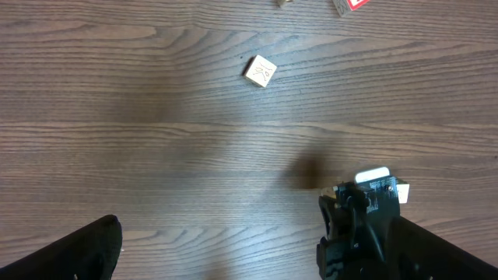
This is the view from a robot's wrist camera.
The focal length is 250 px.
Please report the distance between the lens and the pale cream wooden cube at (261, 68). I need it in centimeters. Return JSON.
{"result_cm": 31.5}

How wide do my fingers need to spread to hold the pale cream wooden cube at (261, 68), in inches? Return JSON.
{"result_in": 1.2}

